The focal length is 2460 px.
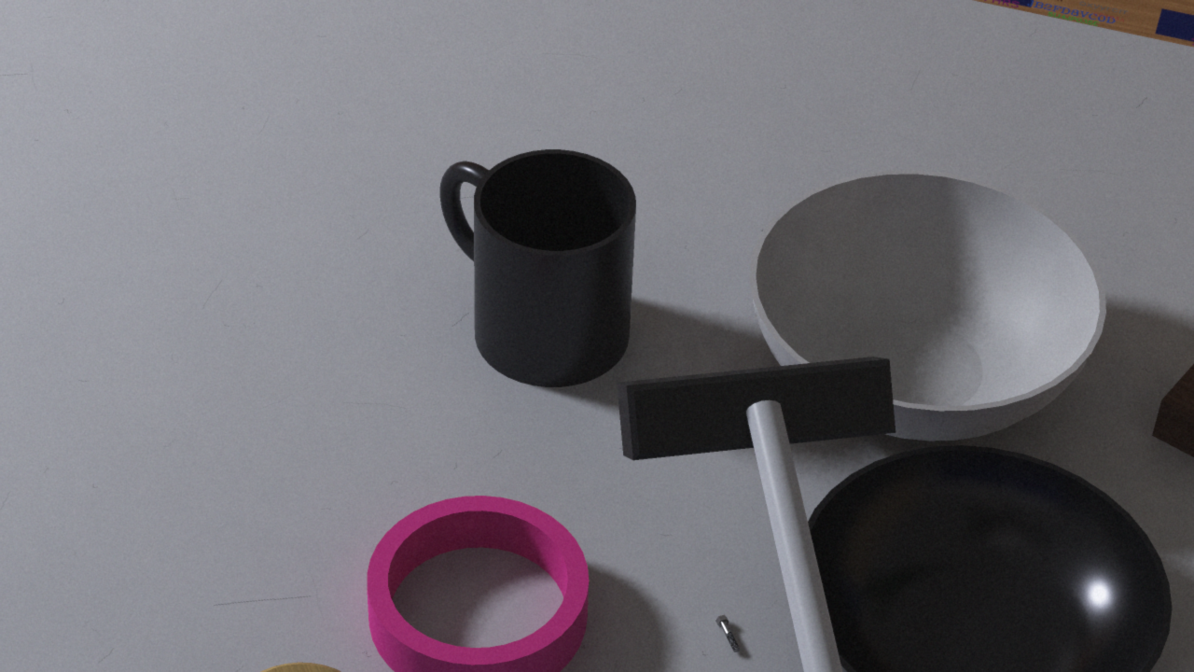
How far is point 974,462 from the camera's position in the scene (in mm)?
1078

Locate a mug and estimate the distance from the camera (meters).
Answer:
[545, 291], 1.114 meters

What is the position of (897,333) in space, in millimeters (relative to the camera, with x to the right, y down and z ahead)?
(145, -1, 1183)

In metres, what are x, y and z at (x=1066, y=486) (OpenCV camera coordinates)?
(0.204, 0.066, 1.069)

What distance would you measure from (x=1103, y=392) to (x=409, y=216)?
0.354 metres

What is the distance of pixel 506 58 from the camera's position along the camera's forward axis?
4.391 ft

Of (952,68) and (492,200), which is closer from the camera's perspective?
(492,200)

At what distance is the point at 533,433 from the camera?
1134mm

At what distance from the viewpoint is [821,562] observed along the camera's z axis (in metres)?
1.046

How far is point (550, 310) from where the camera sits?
1122 mm

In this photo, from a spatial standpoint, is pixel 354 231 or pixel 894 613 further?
pixel 354 231

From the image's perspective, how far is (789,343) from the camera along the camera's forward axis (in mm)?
1155

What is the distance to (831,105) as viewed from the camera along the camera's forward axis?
4.319 ft

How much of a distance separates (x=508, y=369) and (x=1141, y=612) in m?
0.314

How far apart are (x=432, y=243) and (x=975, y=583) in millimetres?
331

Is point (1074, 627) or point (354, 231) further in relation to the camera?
point (354, 231)

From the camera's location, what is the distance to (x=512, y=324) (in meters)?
1.134

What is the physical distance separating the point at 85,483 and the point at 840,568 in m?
0.339
